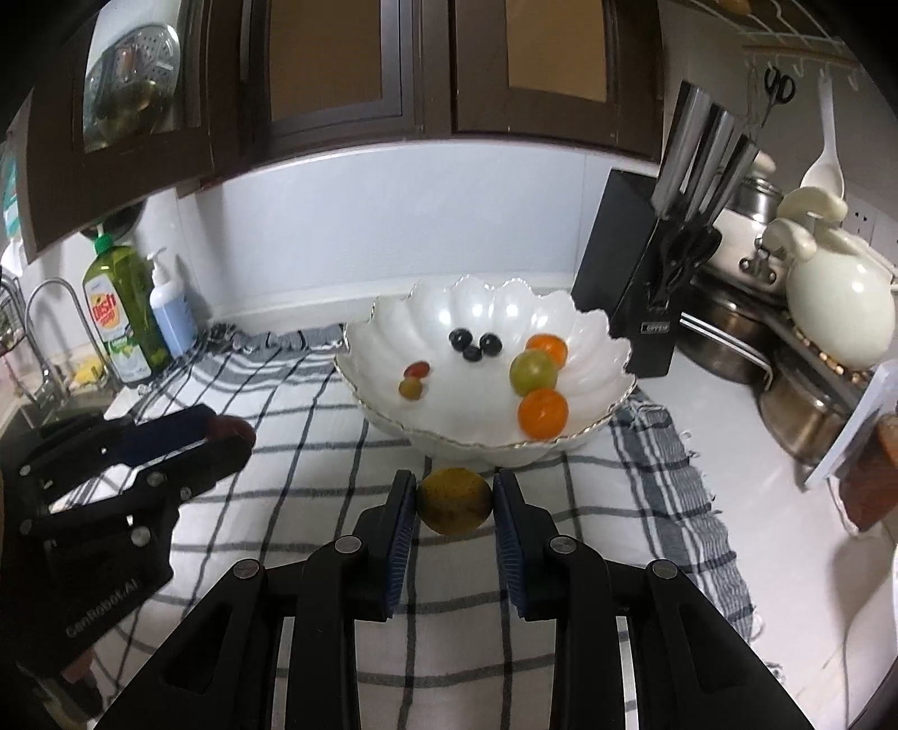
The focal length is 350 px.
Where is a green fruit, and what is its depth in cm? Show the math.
Pixel: (533, 372)
Edge pixels: (509, 378), (555, 364)
Size in the image = √((555 − 509)² + (378 − 364)²) = 48 px
Actual size ≈ 4.7 cm
Depth = focal length × actual size / size in the image = 350 × 4.7 / 48 = 34.3 cm
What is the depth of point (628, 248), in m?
0.30
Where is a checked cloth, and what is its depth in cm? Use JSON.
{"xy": [314, 466], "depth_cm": 28.8}
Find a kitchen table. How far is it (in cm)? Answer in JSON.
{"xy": [724, 405], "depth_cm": 33.5}
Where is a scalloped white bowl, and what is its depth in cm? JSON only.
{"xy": [605, 348], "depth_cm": 33.4}
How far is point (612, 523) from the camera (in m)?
0.24
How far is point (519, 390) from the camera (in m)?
0.34
